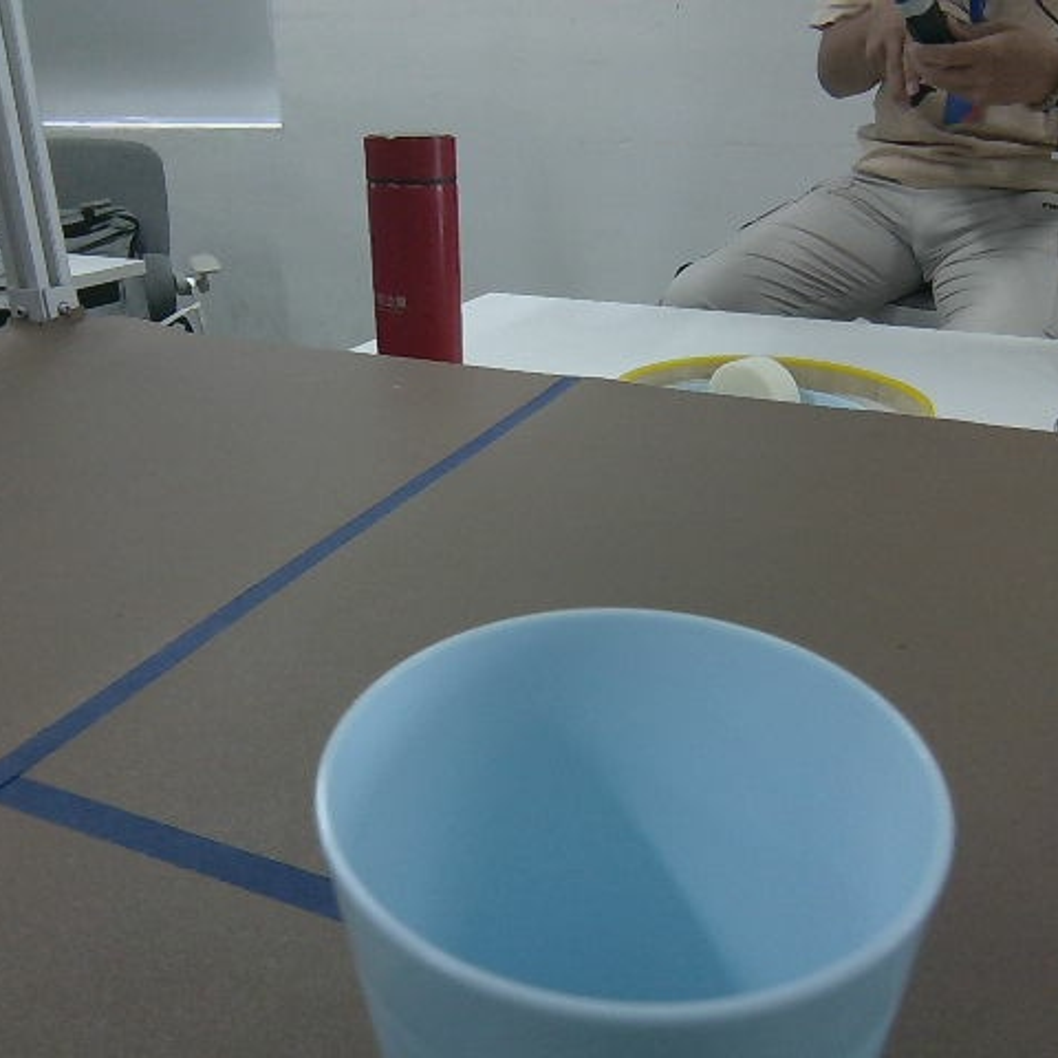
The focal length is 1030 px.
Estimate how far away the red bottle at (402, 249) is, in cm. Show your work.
True span: about 6.0 cm
Edge pixels: (371, 251), (457, 247)
Apparent span = sqrt((457 - 371)^2 + (251 - 247)^2) = 86 px
Distance from the camera = focal length * true span / apparent span = 1030 * 6.0 / 86 = 71.9 cm
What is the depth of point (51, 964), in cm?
20.5
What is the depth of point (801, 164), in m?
2.259
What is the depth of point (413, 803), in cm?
15.0
